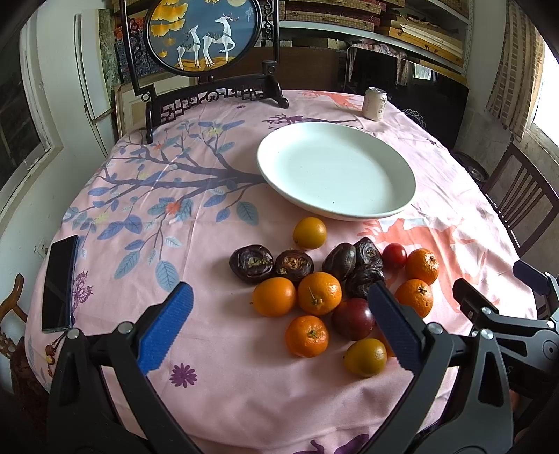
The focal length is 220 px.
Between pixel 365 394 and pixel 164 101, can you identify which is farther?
pixel 164 101

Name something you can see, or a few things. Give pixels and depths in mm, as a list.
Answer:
- white plate (335, 171): 332 mm
- tablecloth (217, 377): 147 mm

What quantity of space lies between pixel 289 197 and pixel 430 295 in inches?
7.50

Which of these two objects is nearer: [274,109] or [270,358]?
[270,358]

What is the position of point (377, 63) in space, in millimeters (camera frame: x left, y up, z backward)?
(-1259, 2030, -1988)

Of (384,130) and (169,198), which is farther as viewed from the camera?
(384,130)

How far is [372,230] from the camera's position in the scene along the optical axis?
263 millimetres

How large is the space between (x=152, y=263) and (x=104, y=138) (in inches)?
57.53

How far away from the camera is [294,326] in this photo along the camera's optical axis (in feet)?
0.538

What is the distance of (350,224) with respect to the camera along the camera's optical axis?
26.7 centimetres

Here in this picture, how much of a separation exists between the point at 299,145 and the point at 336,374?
357 mm

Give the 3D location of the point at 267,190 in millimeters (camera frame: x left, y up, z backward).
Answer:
(17, 45, -305)

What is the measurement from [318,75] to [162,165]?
1092 millimetres

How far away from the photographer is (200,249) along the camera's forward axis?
9.41 inches

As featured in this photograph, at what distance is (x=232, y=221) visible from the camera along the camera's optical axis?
268mm

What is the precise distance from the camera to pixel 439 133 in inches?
43.92

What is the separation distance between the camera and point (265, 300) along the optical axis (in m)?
0.178

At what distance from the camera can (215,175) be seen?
0.331 metres
